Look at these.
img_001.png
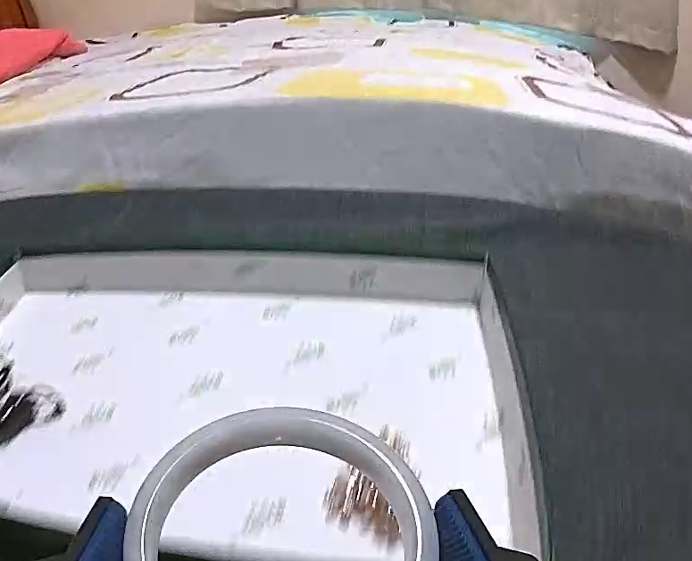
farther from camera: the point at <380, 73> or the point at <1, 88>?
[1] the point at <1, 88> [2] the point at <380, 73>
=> 1
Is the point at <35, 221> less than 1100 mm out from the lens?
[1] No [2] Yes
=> 2
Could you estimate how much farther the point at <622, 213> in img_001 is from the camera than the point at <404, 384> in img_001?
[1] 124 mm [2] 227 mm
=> 2
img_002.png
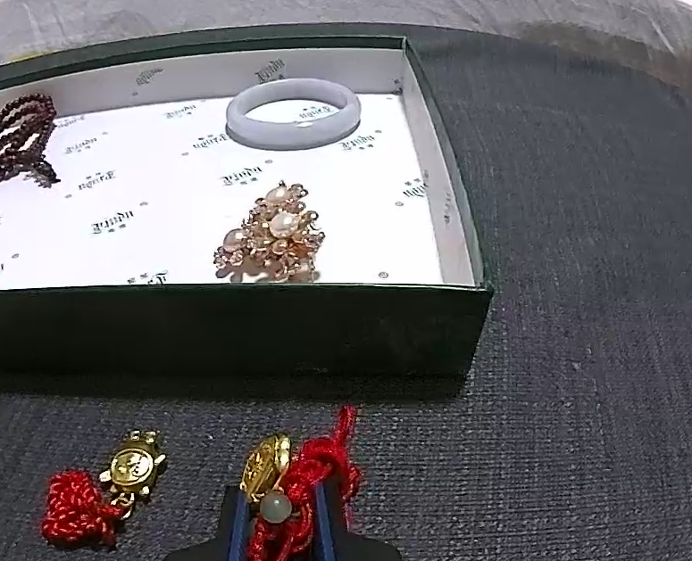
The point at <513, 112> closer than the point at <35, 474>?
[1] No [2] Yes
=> 1
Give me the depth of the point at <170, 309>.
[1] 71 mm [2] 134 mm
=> 2
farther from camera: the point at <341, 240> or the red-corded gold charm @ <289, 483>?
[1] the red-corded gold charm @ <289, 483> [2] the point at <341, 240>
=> 2
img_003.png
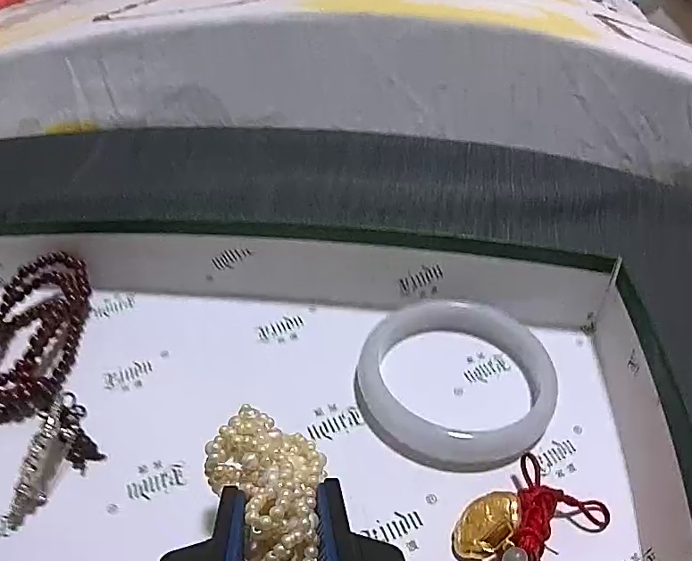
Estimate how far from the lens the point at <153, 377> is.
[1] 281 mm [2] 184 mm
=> 2
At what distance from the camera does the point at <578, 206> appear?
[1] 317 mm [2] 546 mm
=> 1
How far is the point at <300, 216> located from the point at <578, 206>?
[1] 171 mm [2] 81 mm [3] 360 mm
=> 1
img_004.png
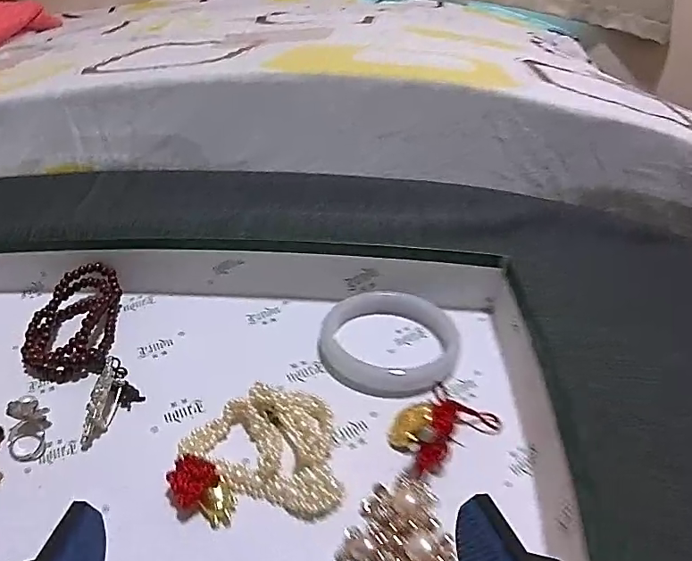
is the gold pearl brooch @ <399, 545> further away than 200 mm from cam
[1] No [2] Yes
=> 1
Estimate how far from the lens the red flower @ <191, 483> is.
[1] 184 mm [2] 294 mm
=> 1
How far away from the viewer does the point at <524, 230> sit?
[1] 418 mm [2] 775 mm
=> 1
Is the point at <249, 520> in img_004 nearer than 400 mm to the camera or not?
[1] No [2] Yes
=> 2
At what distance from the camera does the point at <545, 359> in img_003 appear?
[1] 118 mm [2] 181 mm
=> 2
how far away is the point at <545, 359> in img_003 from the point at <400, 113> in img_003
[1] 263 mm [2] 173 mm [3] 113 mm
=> 1
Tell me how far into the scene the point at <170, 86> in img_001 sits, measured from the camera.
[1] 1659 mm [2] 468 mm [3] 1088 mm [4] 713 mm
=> 4
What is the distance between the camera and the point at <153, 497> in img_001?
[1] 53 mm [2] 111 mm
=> 2
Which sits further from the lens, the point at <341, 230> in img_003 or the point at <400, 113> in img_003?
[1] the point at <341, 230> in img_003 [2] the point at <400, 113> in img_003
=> 2
